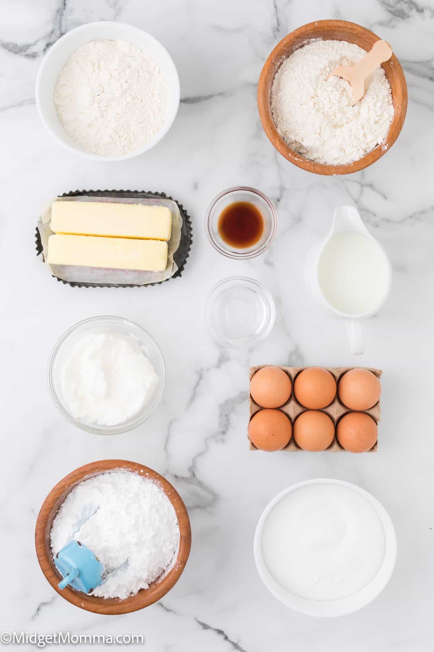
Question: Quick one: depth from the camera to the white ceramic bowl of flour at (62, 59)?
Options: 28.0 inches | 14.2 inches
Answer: 28.0 inches

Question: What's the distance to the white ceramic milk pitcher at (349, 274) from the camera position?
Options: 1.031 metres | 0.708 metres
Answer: 0.708 metres

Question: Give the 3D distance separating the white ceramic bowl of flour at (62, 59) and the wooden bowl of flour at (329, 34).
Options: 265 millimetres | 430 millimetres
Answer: 265 millimetres

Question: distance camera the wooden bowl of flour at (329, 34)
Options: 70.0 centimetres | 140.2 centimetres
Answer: 70.0 centimetres

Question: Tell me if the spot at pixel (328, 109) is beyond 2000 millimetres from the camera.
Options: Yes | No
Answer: No

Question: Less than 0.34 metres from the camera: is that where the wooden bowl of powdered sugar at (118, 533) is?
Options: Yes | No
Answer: No

